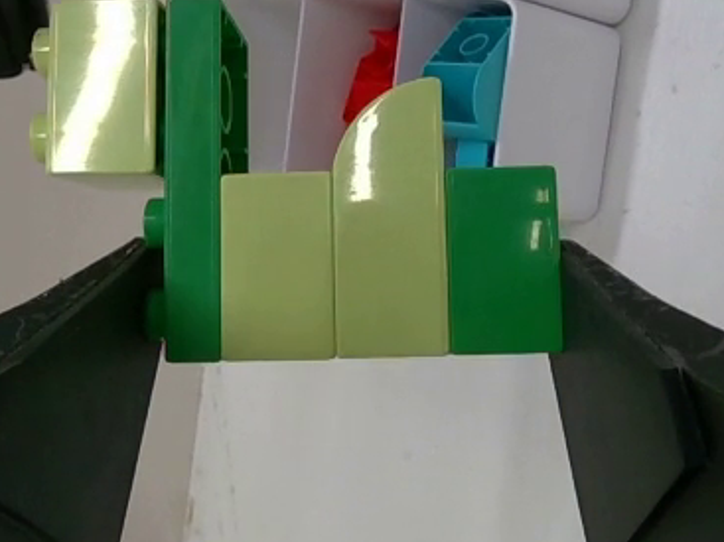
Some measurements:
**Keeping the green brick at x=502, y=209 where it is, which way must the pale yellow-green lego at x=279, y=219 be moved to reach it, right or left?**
right

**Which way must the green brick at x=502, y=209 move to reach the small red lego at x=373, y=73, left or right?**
left

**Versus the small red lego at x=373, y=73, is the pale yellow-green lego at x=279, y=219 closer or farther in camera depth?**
closer

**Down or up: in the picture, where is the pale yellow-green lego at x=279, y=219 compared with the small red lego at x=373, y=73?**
down

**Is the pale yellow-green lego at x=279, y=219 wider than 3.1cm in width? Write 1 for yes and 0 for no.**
0

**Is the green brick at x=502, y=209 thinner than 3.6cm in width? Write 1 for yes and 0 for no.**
1

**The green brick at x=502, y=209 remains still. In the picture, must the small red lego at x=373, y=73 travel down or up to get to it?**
down

